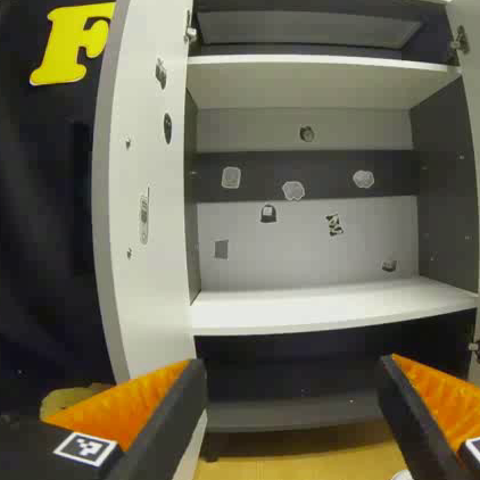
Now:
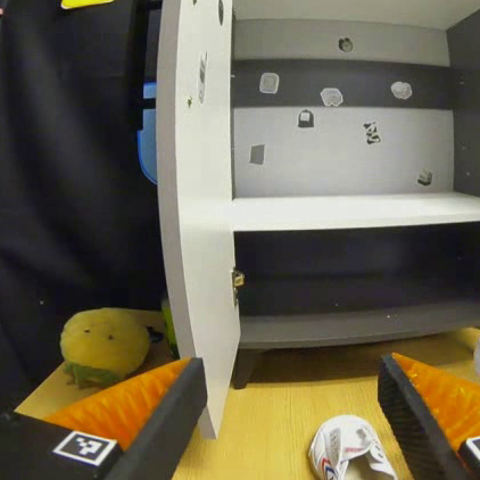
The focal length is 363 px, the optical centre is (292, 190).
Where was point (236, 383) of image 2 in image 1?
[206, 457]
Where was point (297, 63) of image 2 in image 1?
[259, 155]
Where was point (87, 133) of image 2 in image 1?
[56, 216]
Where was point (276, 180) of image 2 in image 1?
[241, 274]
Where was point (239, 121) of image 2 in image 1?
[202, 215]
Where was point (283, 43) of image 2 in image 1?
[245, 135]
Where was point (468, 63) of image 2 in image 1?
[431, 145]
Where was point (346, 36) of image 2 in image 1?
[307, 125]
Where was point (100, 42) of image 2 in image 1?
[68, 123]
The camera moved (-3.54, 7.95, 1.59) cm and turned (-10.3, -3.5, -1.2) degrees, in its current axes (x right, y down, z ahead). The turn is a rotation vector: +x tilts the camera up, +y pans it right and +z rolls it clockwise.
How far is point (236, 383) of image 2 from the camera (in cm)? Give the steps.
Same point in image 1: (206, 457)
Lens distortion: too large to triangulate
Depth by eye: about 51.4 cm
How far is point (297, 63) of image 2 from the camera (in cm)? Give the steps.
Same point in image 1: (259, 155)
Lens distortion: too large to triangulate
Depth by eye: about 74.4 cm
